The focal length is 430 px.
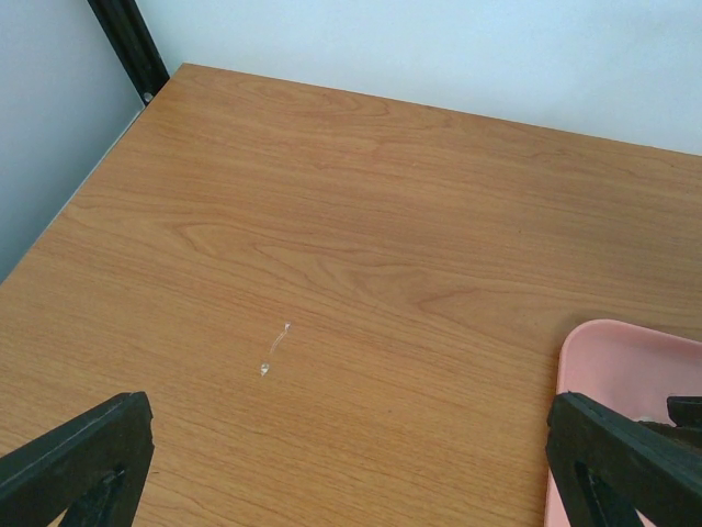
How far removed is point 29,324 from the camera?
30.9 cm

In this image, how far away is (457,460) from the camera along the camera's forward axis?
25.4 cm

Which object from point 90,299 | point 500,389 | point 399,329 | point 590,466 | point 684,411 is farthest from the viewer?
point 90,299

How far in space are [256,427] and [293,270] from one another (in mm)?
114

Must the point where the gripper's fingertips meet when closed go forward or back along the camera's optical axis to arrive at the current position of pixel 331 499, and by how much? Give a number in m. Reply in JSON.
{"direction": "forward", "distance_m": 0.150}

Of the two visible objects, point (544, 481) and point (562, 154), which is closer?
point (544, 481)

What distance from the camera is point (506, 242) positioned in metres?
0.331

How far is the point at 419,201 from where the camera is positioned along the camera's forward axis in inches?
13.94

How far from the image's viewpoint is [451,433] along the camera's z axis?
26.1 centimetres

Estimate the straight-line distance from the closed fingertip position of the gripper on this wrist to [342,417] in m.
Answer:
0.184

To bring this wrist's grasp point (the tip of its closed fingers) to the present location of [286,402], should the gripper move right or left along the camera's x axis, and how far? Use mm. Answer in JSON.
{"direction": "left", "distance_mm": 39}

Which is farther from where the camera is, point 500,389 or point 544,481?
point 500,389

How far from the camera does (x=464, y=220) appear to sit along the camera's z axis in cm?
34.3

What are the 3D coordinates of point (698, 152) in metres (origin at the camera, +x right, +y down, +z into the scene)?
(0.305, -0.099, 0.368)

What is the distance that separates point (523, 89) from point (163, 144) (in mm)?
330

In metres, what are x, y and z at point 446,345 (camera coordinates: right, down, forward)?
(0.068, 0.054, 0.290)

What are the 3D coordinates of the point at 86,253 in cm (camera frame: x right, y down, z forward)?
(-20.9, -1.0, 34.0)

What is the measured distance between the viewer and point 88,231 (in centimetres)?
35.1

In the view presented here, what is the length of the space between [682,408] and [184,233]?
0.348 metres

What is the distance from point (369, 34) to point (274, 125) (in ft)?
0.384

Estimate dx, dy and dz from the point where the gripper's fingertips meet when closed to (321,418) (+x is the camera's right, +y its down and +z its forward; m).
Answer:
(-0.016, 0.062, 0.173)

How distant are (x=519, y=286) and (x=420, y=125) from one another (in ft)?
0.589

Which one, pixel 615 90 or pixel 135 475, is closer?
pixel 135 475

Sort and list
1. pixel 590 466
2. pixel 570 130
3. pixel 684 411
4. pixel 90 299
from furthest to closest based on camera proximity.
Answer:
pixel 570 130 > pixel 90 299 > pixel 684 411 > pixel 590 466

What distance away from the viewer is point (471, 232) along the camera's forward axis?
337 millimetres

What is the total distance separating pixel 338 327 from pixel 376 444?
80 millimetres

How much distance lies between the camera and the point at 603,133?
381 mm
